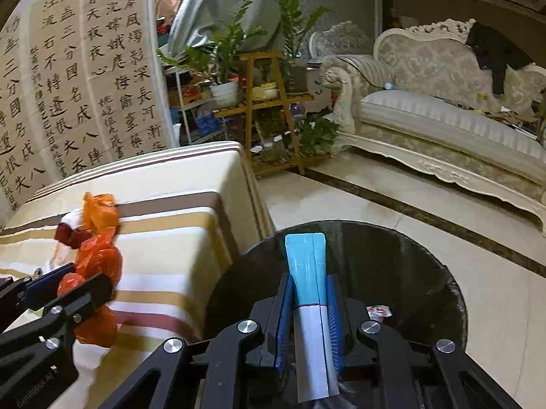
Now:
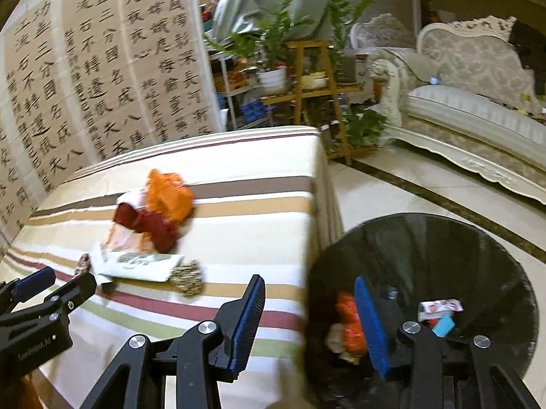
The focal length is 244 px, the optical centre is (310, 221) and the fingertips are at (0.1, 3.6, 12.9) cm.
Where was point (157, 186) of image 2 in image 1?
[89, 207]
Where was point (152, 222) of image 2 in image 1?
[82, 240]
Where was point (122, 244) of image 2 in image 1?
[64, 259]
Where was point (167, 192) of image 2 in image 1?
[95, 213]
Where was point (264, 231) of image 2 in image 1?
[166, 245]
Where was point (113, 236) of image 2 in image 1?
[58, 252]
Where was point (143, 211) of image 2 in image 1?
[77, 230]
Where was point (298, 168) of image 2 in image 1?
[209, 184]
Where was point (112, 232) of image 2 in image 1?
[57, 248]
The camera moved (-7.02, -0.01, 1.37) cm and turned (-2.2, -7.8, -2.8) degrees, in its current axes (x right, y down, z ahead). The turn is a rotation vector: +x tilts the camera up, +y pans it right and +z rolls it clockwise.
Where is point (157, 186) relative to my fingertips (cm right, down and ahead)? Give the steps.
In image 1: (89, 207)
Lens distortion: too large to triangulate
Depth by eye ≈ 21.2 cm
Right of the camera ≈ -15.7 cm
Down from the camera ≈ -3.6 cm
Offset = (right, down, depth) − fingertips = (-15.7, -3.6, 21.2) − (0.1, 3.6, 12.9) = (-15.8, -7.2, 8.3) cm
Would closing now pinch that exact spot? no
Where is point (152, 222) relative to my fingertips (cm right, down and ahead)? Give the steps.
In image 1: (82, 240)
Lens distortion: too large to triangulate
Depth by eye ≈ 18.3 cm
Right of the camera ≈ -14.0 cm
Down from the camera ≈ 0.1 cm
Offset = (right, down, depth) − fingertips = (-14.0, 0.1, 18.3) − (0.1, 3.6, 12.9) = (-14.1, -3.5, 5.4) cm
Would closing now pinch that exact spot? no
